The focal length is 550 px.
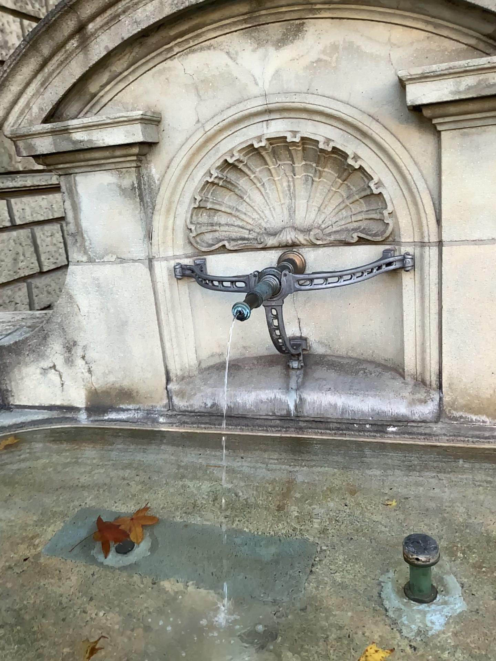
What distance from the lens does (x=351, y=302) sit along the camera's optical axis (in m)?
1.79

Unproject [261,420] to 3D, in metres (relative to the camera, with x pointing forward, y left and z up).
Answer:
(1.88, -0.05, -0.33)

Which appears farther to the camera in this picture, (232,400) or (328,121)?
(232,400)

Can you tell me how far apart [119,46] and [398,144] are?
2.79ft

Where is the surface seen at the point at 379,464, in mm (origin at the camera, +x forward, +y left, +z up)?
(1783, -432, -460)

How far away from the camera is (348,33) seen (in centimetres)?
148

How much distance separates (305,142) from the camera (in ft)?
5.29

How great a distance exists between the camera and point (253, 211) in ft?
5.97

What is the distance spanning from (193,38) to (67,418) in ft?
4.60

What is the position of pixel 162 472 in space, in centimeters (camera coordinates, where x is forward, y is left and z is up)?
(202, 31, -55)

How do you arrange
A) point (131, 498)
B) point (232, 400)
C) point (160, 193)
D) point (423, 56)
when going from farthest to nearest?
point (131, 498) → point (232, 400) → point (160, 193) → point (423, 56)

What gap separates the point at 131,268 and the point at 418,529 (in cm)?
120

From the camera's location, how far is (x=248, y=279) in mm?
1674

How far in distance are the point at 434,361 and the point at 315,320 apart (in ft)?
1.34

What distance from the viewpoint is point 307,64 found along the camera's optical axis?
1.53 meters

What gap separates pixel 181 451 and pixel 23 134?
120cm

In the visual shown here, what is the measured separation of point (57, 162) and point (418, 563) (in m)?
1.55

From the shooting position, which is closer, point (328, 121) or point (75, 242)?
point (328, 121)

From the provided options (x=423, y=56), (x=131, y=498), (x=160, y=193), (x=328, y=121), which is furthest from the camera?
(x=131, y=498)

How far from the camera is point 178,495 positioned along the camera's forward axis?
1.94 metres

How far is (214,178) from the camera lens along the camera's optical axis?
5.74ft

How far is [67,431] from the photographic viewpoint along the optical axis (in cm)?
213

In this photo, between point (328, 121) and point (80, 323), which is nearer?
point (328, 121)
